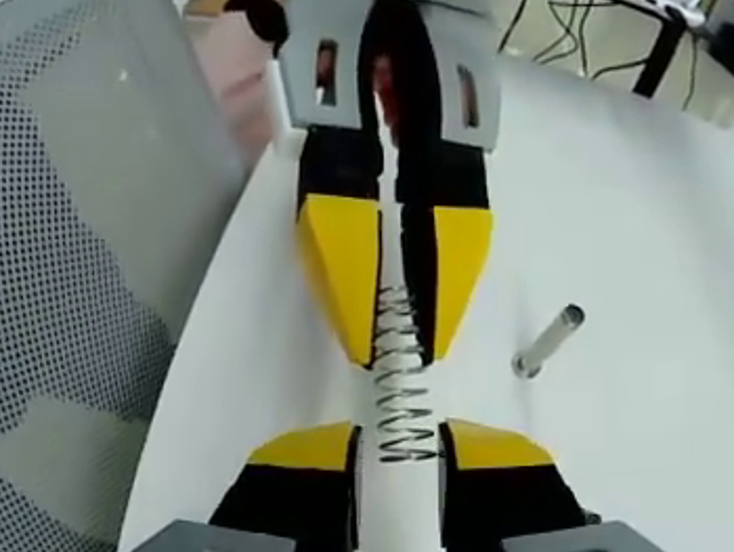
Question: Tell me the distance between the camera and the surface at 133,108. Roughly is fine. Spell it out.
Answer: Eight inches

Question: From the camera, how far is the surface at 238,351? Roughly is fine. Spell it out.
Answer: Nine inches

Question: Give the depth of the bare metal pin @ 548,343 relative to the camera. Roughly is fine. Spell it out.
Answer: Eight inches

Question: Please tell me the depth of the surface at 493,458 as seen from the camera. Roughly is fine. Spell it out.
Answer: Three inches

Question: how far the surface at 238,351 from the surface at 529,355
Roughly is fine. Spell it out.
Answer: Six inches

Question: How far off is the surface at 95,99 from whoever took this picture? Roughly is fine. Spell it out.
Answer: Seven inches

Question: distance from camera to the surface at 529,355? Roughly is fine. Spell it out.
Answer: Nine inches

